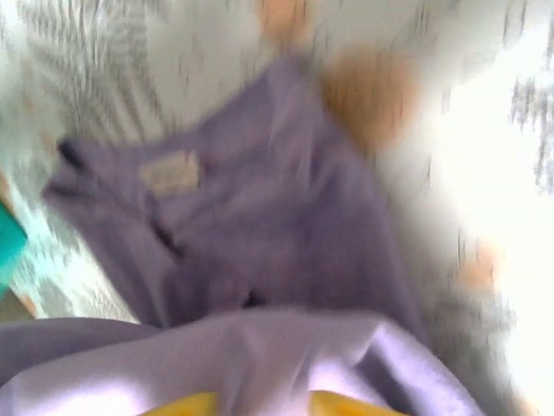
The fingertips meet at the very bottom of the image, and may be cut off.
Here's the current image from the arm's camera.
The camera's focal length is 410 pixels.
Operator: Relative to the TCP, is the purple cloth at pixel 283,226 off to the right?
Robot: yes
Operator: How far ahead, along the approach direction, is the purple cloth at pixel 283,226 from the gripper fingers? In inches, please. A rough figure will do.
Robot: 4 inches
